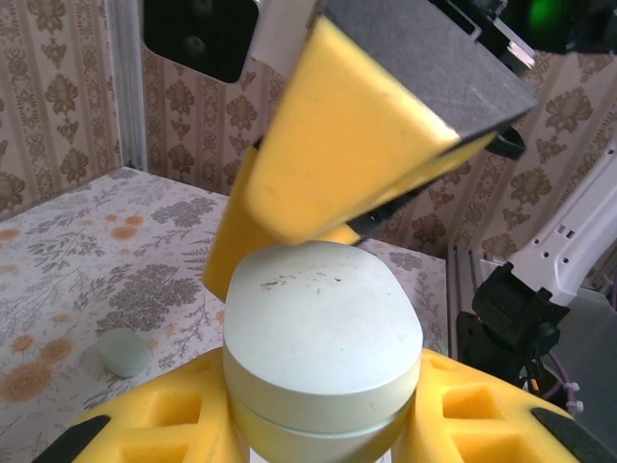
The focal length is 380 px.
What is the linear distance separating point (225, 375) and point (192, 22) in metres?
0.13

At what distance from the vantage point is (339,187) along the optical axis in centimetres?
6.9

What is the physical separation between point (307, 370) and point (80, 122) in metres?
0.84

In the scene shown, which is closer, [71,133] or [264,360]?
[264,360]

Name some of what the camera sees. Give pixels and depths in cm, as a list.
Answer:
- case (323, 333): 6.9 cm

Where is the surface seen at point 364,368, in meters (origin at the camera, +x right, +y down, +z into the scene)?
(0.009, 0.023, 0.064)

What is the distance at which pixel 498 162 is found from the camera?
2.161ft

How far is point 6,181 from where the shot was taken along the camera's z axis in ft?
2.03

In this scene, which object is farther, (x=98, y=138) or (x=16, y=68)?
(x=98, y=138)

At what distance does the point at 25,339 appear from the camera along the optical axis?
1.369 ft

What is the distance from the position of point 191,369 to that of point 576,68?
0.71 meters

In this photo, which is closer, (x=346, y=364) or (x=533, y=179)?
(x=346, y=364)

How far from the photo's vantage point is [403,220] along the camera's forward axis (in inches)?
30.01

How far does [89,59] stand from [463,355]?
818 mm

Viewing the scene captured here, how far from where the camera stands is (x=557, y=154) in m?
0.63

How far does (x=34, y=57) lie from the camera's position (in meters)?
0.61

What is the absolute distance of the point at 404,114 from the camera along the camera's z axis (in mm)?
65

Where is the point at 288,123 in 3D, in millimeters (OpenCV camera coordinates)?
(-4, -20, 68)
